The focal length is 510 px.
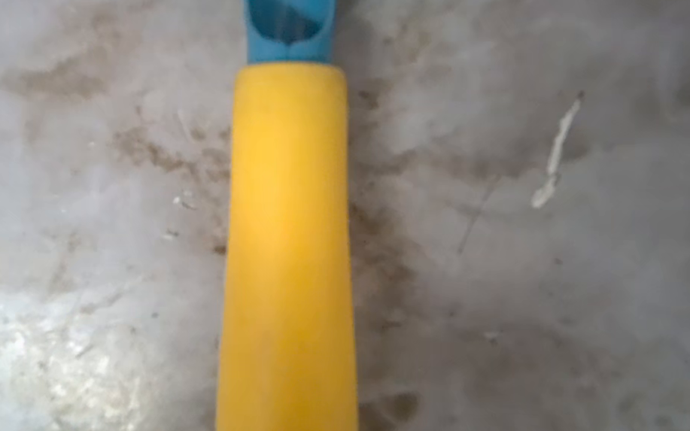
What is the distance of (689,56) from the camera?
0.093 m

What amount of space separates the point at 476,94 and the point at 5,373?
0.098 metres

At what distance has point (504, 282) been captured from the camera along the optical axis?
9.5cm

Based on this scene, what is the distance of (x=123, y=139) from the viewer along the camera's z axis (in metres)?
0.085

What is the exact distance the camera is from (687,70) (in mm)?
93

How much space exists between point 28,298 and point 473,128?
0.279 feet

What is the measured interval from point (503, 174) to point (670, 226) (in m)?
0.031

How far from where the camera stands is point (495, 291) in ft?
0.311

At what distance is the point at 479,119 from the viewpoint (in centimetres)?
9.1

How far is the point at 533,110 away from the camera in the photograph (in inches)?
3.60

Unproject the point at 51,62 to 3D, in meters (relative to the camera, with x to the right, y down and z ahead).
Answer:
(-0.051, -0.025, 0.083)

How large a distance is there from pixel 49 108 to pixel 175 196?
2.6 centimetres

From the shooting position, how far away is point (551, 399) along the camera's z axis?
98 millimetres

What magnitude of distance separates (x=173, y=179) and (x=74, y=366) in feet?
0.125

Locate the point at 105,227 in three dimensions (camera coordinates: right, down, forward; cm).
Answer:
(-4.4, 0.2, 8.7)

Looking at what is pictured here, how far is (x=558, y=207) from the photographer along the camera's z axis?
94 mm

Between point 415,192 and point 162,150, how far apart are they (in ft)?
0.148

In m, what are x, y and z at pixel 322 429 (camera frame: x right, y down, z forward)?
(-0.004, 0.029, 0.073)
